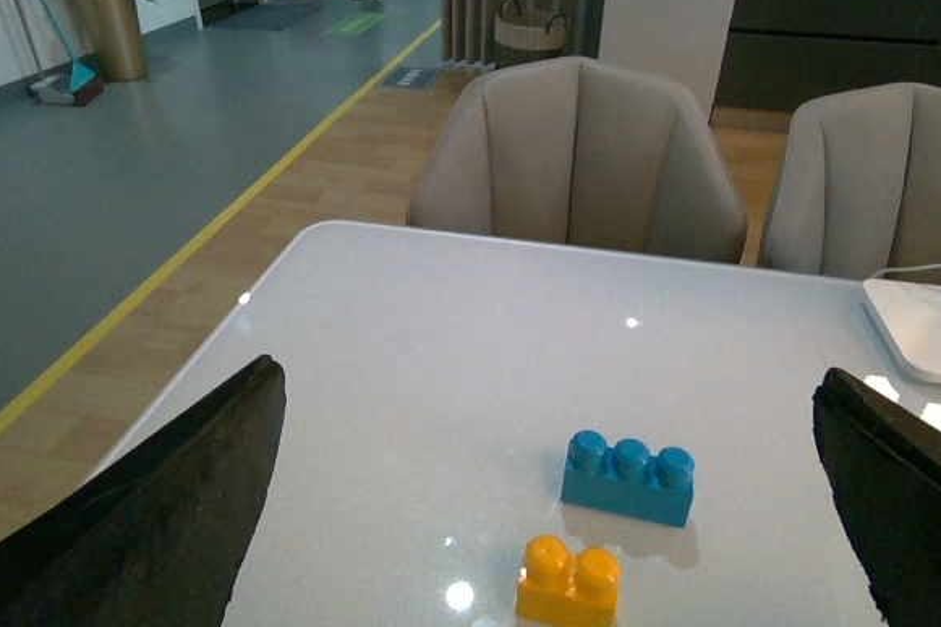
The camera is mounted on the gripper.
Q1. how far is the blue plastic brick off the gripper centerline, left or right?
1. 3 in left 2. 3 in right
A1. 2

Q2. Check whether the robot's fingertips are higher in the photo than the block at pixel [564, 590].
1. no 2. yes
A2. 2

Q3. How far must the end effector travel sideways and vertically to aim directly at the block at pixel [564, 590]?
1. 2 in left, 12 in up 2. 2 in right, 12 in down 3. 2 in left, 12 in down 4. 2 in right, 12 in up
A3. 2

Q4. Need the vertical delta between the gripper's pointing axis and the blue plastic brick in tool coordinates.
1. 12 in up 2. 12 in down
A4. 2

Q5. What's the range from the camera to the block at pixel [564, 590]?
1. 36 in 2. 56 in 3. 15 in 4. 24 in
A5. 3

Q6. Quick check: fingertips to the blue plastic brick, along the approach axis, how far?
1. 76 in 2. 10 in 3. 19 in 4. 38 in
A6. 2

